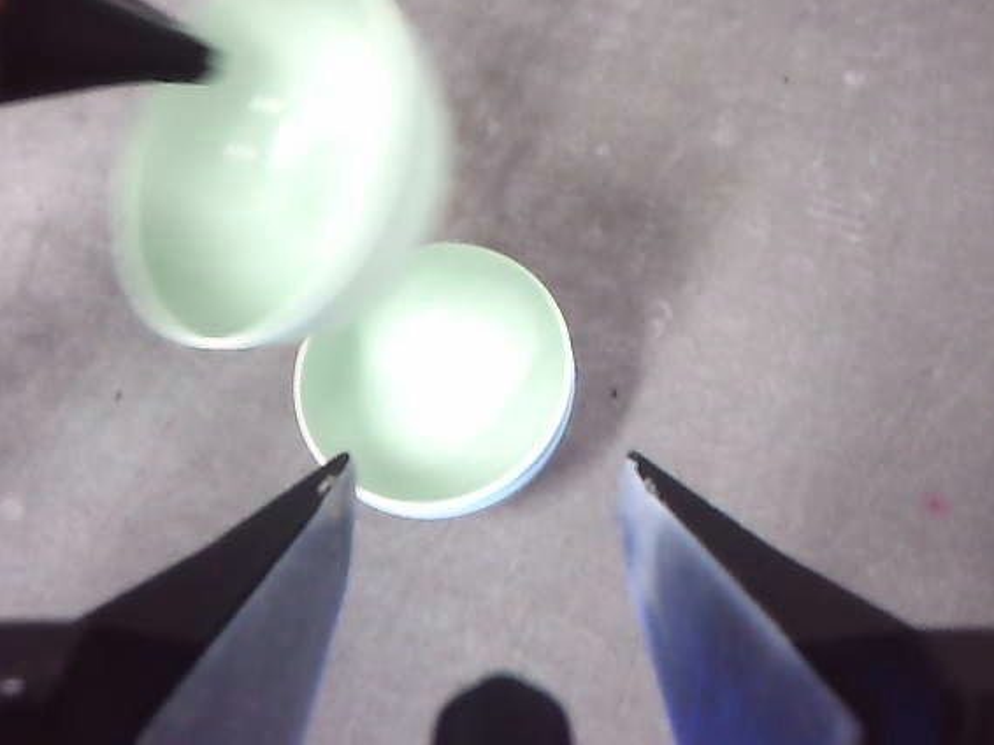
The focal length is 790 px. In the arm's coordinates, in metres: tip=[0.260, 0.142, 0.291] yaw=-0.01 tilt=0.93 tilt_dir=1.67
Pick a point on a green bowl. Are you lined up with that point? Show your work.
Green bowl: at (283, 183)
Going straight down, the gripper lands at: (573, 686)
Error right in the picture ≈ -0.107 m
Error up in the picture ≈ 0.180 m
Picture right, in the arm's axes = (cos(yaw), sin(yaw)) = (cos(-0.01), sin(-0.01)) = (1.000, -0.010)
Picture up, in the arm's axes = (-sin(yaw), cos(yaw)) = (0.010, 1.000)
Move = error right * picture right + error up * picture up = -0.107 * (1.000, -0.010) + 0.180 * (0.010, 1.000) = (-0.105, 0.181) m
Goal = tip + move = (0.260, 0.142) + (-0.105, 0.181) = (0.155, 0.323) m
Distance to move = sqrt((-0.105)^2 + 0.181^2) = 0.209 m
Lined up (within 0.02 m)? 0.209 >= 0.02, so no
